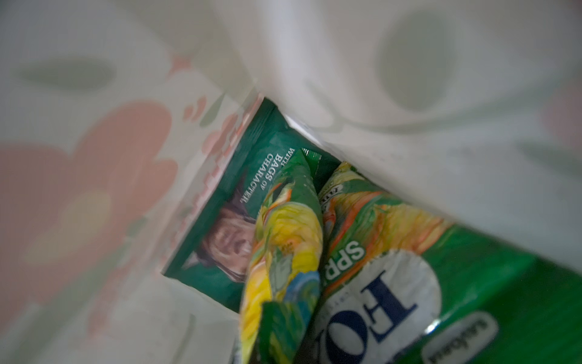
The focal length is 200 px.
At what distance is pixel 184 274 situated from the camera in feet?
0.657

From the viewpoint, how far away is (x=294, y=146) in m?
0.172

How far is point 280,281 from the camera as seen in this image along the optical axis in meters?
0.090

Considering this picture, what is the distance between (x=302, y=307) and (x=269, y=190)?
0.313 feet

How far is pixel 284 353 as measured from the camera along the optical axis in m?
0.064

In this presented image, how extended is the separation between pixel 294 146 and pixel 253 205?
0.191 feet

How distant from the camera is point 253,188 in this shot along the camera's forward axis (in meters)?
0.175

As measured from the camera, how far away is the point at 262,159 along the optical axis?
0.172 m

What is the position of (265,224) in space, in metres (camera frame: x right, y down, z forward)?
(-0.010, 0.017, 0.127)

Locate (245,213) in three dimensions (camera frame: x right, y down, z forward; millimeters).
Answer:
(-31, 15, 180)

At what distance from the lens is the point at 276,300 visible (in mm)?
79

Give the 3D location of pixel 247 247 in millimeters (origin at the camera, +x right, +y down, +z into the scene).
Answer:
(-31, 45, 187)

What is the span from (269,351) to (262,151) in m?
0.134

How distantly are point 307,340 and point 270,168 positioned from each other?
11.5cm

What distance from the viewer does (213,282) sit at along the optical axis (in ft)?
0.661

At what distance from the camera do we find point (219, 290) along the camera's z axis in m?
0.205
